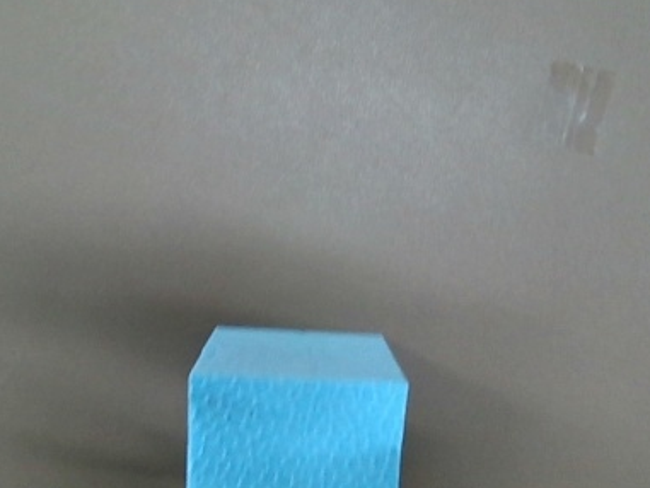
What's the z-distance of the surface at <55, 116> from the camera? In millimetres, please. Digits only. Answer: 217
Say the depth of the surface at <336, 202>. In millimetres, please. Digits only. Answer: 225
So how far away from us is the surface at <62, 249> in this picture? In millimetres, please. Digits only. Answer: 222
I'm wondering how far the surface at <574, 389> is from the surface at <62, 249>. In millimetres, please. Digits only. Answer: 185
Compute the norm of the vector from the surface at <280, 408> to the surface at <268, 58>. In millimetres, please. Digits only. Answer: 115
Estimate the distance that separates the surface at <55, 116> and the surface at <577, 321>. In millimetres, please. Digits only. Answer: 191
Estimate depth: the surface at <574, 389>. In millimetres, please. Digits only. Answer: 236
